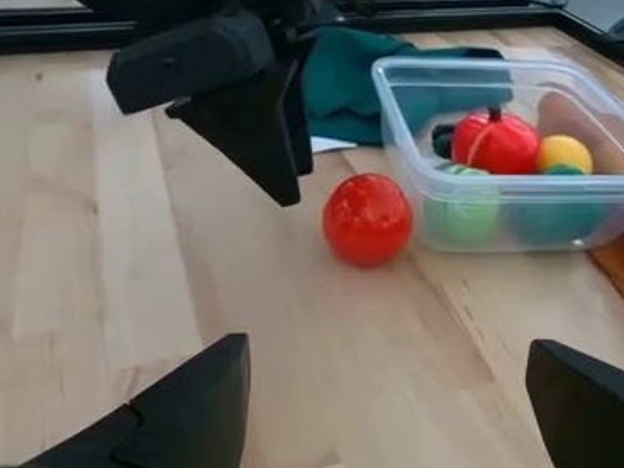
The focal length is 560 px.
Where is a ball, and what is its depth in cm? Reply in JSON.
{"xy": [565, 151], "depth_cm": 38.5}
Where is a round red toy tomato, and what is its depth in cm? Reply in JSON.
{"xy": [368, 211], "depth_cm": 32.1}
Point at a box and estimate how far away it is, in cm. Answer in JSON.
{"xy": [524, 212], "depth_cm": 32.6}
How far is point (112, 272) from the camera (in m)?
0.32
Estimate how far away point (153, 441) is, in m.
0.07
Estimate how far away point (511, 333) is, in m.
0.31
